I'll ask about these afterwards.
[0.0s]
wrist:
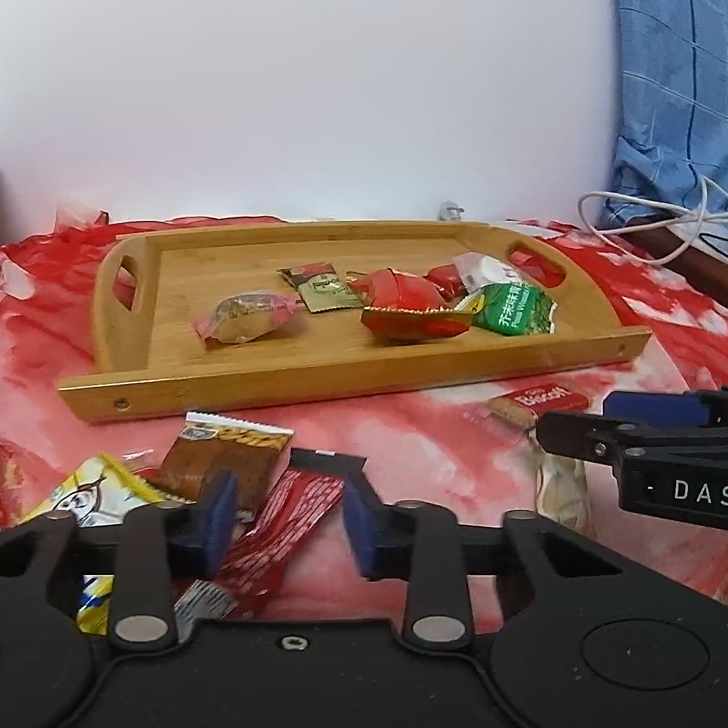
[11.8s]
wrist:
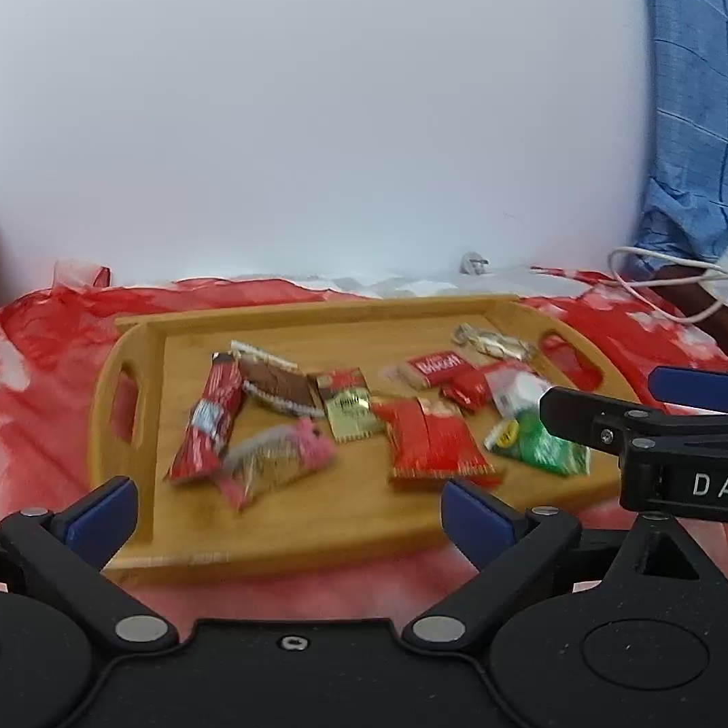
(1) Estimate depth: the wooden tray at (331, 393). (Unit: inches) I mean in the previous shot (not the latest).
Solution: The camera is 10.4 inches from the wooden tray at (331, 393).
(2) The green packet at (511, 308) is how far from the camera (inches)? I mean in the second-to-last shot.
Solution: Maybe 12.2 inches.
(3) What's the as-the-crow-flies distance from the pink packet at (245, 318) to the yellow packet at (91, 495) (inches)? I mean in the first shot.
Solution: ~5.6 inches
